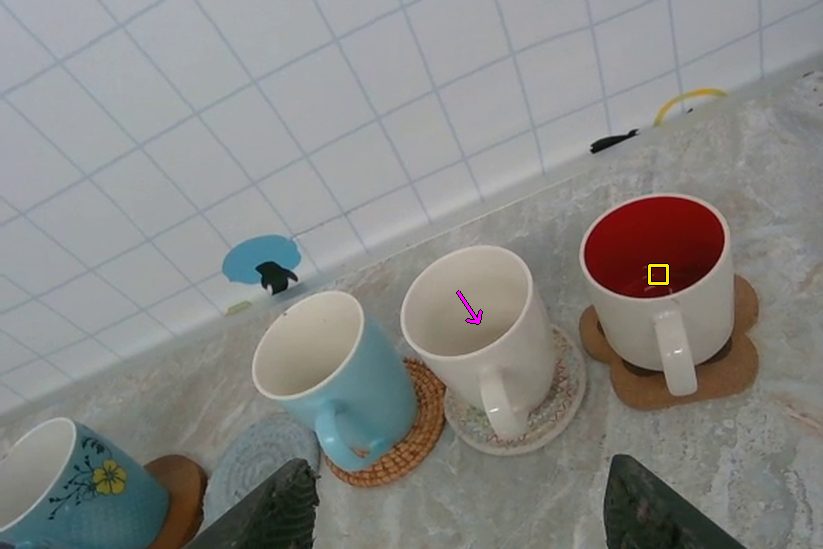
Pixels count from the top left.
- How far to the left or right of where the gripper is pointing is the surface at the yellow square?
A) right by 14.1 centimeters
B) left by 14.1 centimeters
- A
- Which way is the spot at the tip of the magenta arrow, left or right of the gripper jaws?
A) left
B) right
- B
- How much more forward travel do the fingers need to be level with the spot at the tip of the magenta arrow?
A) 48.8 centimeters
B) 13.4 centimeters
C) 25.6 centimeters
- C
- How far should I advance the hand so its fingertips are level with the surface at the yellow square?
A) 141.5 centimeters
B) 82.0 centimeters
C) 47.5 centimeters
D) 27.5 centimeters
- D
